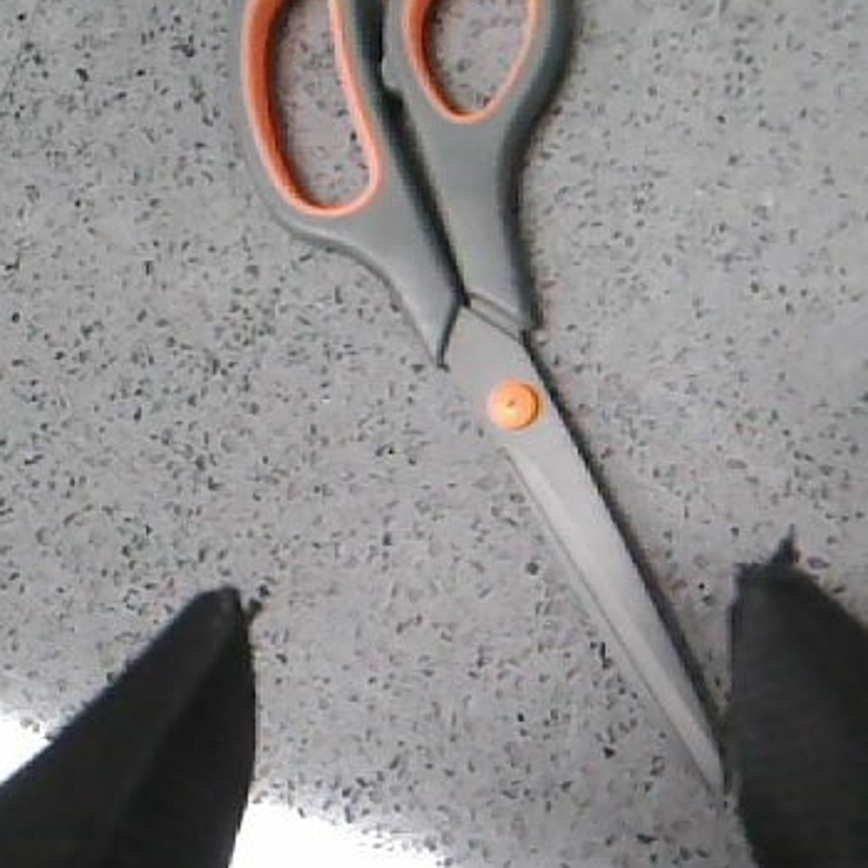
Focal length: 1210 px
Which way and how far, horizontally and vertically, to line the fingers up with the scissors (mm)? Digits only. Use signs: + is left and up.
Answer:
13, 4
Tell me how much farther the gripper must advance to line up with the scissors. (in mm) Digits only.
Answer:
156
